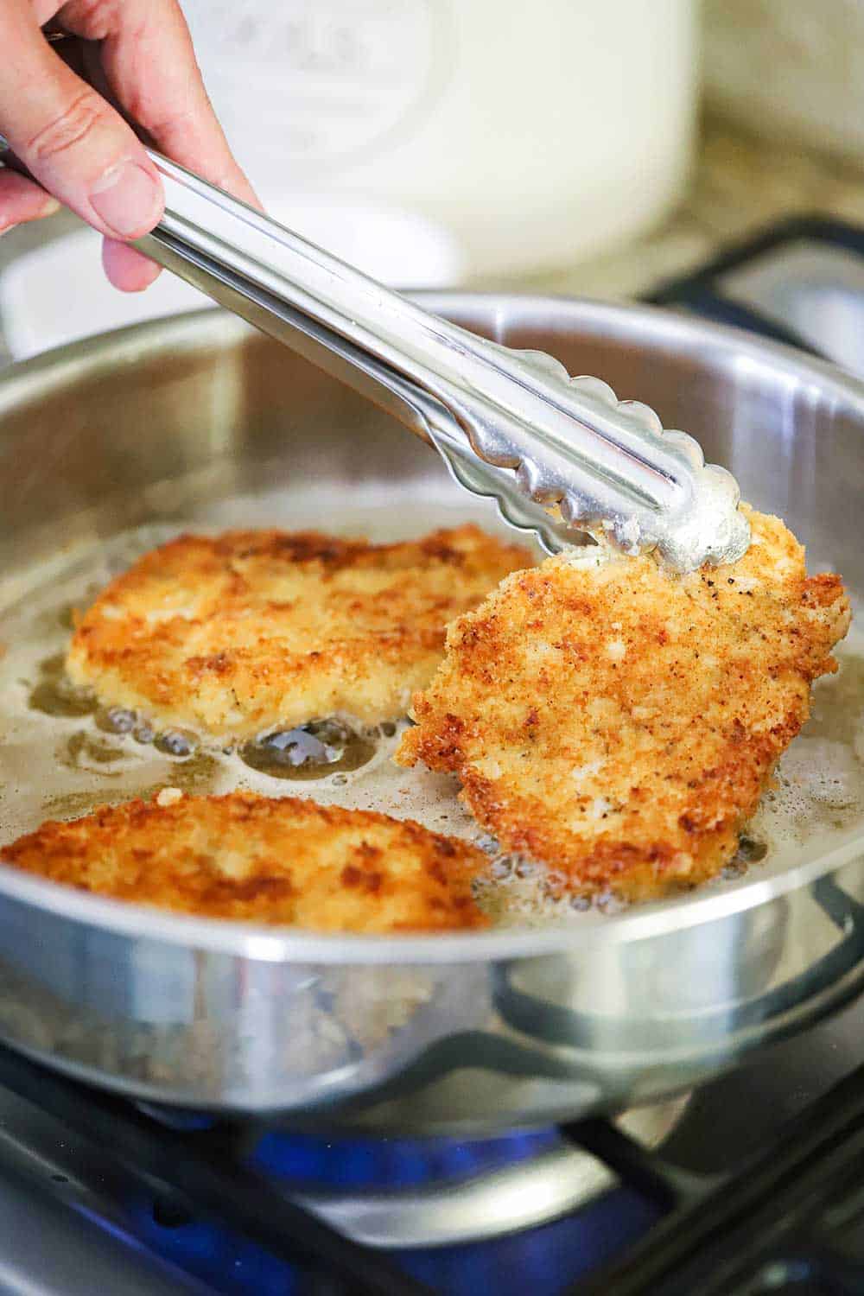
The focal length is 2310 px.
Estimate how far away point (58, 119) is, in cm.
54.5
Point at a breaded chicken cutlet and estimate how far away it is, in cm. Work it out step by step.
Pixel: (280, 626)
Opposite edges: (66, 665), (529, 564)
Apparent span = √((529 - 66)² + (665 - 564)²) = 474 px
Actual span ≈ 13.0 cm
Depth = focal length · actual span / apparent span = 2310 · 13.0 / 474 = 63.4 cm
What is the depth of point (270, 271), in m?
0.563
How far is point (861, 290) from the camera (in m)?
0.734
